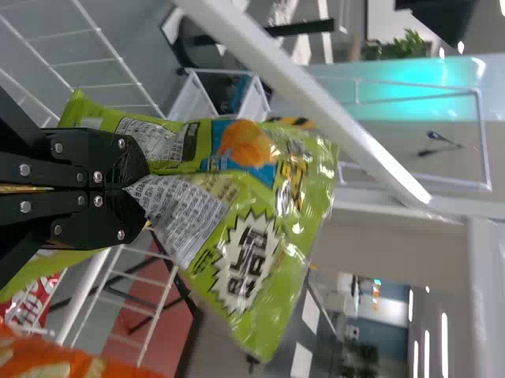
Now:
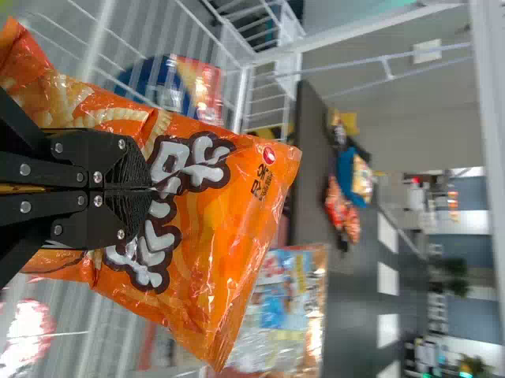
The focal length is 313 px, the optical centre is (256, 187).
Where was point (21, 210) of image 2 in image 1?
on the gripper
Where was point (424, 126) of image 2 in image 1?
[365, 237]
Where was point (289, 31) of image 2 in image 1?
[254, 103]
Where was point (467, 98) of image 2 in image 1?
[410, 222]
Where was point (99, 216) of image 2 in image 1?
on the gripper
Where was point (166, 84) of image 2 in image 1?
out of view
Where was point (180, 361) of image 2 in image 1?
out of view
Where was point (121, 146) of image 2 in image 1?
on the gripper
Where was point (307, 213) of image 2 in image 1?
[218, 324]
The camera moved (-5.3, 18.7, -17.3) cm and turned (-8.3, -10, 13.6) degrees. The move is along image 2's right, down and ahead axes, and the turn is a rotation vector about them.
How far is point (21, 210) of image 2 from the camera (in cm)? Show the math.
Same point in image 1: it moves with the camera, so can't triangulate
Estimated depth ≈ 9.8 cm
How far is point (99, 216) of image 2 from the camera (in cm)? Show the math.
Same point in image 1: it moves with the camera, so can't triangulate
Estimated depth ≈ 13.1 cm
